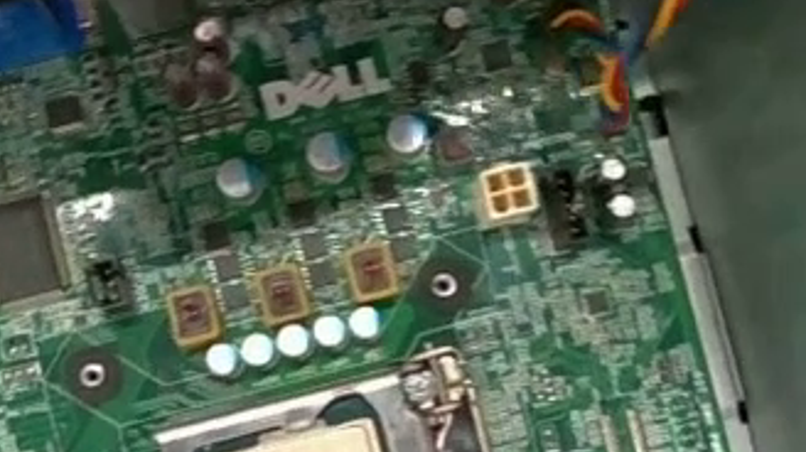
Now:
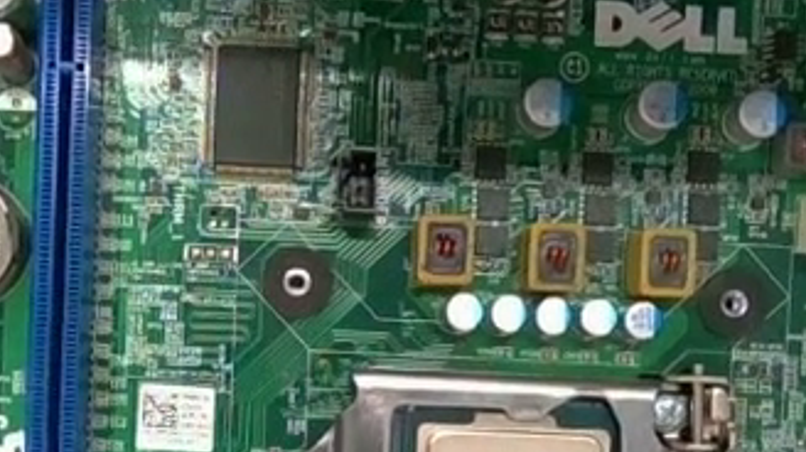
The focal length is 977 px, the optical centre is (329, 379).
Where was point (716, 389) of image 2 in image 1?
[445, 357]
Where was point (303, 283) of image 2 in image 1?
[97, 375]
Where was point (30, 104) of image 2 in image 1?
out of view
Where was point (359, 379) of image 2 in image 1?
[160, 436]
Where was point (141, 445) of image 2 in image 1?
out of view
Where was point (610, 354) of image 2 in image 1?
[359, 356]
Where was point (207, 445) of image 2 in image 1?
out of view
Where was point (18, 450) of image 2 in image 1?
out of view
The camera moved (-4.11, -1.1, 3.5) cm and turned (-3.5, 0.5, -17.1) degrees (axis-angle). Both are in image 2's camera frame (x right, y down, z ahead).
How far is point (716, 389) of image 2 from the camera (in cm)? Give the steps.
Match in image 1: (445, 357)
Lens distortion: small
Corrected for the turn = (445, 357) rotated by (3.5, -0.5, 17.1) degrees = (447, 332)
Parallax in x = 447 - 716 = -269 px
Pixels from centre = 447 - 329 = 118 px
Depth = (focal length * move right - pixels from centre * move ahead) / parallax = (977 * (-4.11) - 118 * 3.5) / (-269) = (-4015.47 - 413) / (-269) = -4428.47 / (-269) = 16.5 cm
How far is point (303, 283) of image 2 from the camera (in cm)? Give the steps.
Match in image 1: (97, 375)
Lens distortion: small
Corrected for the turn = (97, 375) rotated by (3.5, -0.5, 17.1) degrees = (107, 246)
Parallax in x = 107 - 303 = -196 px
Pixels from centre = 107 - 329 = -222 px
Depth = (focal length * move right - pixels from centre * move ahead) / parallax = (977 * (-4.11) - (-222) * 3.5) / (-196) = (-4015.47 - (-777)) / (-196) = -3238.47 / (-196) = 16.5 cm
